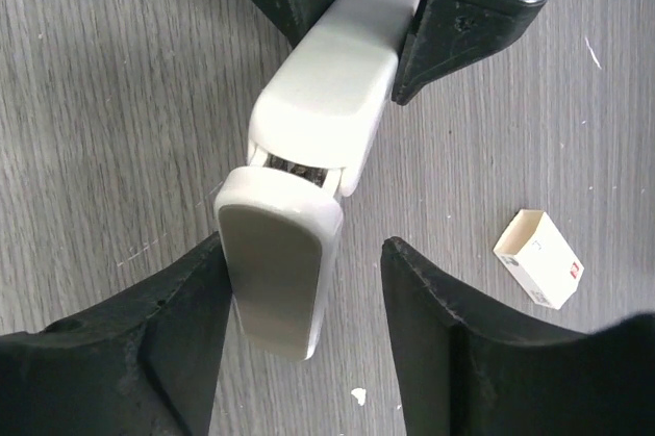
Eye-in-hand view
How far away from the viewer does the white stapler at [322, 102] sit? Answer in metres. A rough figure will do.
~0.11 m.
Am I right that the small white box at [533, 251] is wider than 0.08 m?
Nope.
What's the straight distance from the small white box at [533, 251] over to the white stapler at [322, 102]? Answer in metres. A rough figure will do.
~0.18 m.
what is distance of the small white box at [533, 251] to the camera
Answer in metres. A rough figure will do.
~0.24 m.
